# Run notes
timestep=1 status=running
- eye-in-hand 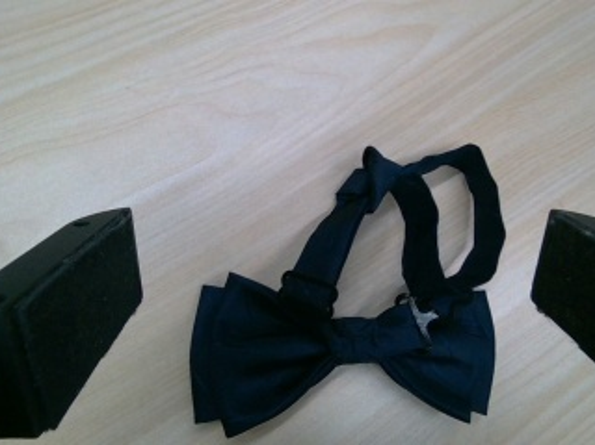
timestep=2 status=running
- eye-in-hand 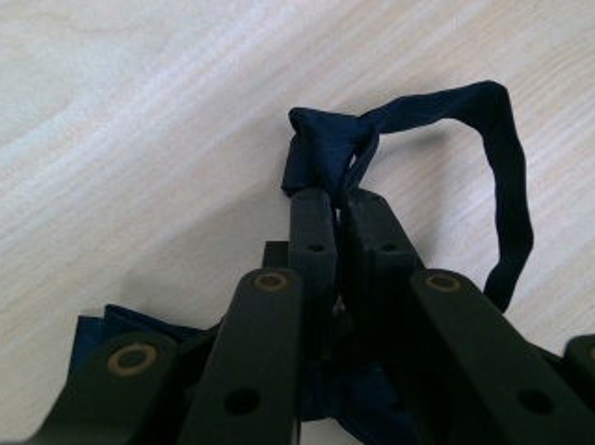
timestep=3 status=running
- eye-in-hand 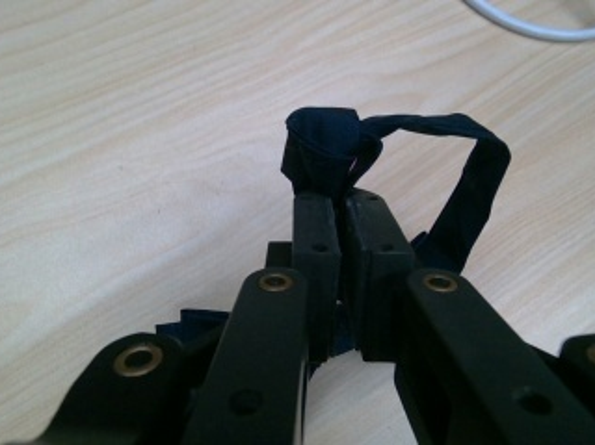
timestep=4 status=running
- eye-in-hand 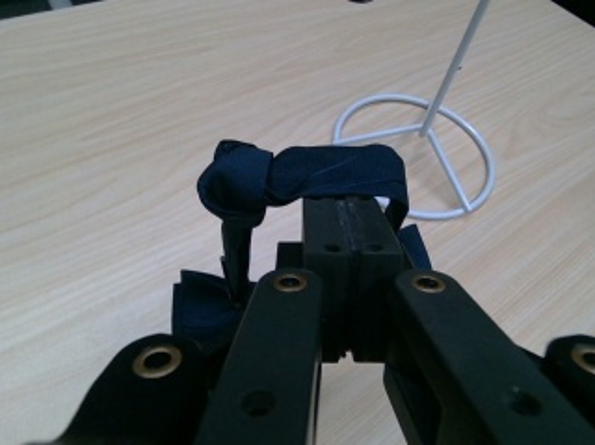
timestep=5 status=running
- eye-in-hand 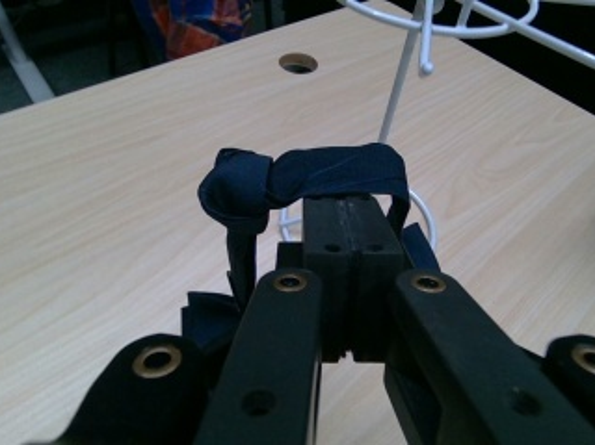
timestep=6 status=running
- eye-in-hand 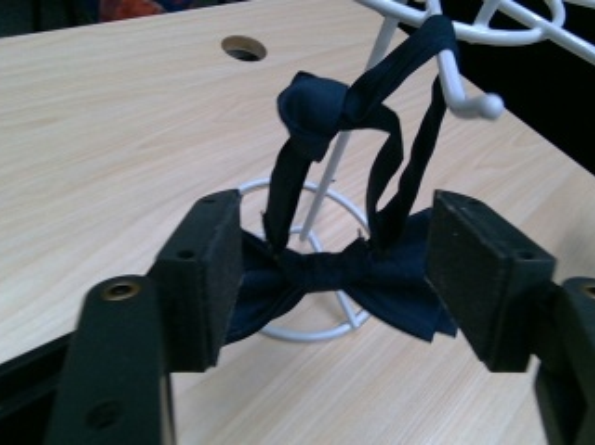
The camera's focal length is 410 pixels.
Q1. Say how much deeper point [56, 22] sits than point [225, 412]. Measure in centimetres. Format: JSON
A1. {"estimate_cm": 126.7}

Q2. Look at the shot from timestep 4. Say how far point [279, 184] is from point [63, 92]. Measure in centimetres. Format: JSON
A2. {"estimate_cm": 30.8}

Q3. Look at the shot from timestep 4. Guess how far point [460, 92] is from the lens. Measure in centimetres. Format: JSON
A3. {"estimate_cm": 39.6}

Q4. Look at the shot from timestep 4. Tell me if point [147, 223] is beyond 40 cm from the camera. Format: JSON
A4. {"estimate": false}

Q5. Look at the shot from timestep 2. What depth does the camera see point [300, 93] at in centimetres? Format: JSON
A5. {"estimate_cm": 11.7}

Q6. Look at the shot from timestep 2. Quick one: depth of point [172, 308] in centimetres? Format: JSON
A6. {"estimate_cm": 11.3}

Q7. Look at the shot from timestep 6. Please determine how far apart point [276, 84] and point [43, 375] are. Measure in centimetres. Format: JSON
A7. {"estimate_cm": 39.4}

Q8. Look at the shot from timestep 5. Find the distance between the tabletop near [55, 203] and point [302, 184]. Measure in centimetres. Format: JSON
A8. {"estimate_cm": 31.6}

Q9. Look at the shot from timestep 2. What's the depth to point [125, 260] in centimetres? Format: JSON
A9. {"estimate_cm": 11.2}

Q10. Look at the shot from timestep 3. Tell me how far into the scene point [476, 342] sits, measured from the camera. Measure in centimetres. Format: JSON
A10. {"estimate_cm": 6.0}

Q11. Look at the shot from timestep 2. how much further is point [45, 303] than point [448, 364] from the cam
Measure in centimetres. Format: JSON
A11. {"estimate_cm": 5.1}

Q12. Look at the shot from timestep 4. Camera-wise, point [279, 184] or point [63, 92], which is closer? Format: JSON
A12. {"estimate": "point [279, 184]"}

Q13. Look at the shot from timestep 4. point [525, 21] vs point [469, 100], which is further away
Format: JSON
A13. {"estimate": "point [525, 21]"}

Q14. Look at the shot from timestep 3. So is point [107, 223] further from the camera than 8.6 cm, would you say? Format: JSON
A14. {"estimate": true}

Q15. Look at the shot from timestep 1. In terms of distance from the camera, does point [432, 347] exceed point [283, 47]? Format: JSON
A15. {"estimate": false}

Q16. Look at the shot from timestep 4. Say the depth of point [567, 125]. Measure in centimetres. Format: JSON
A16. {"estimate_cm": 38.6}

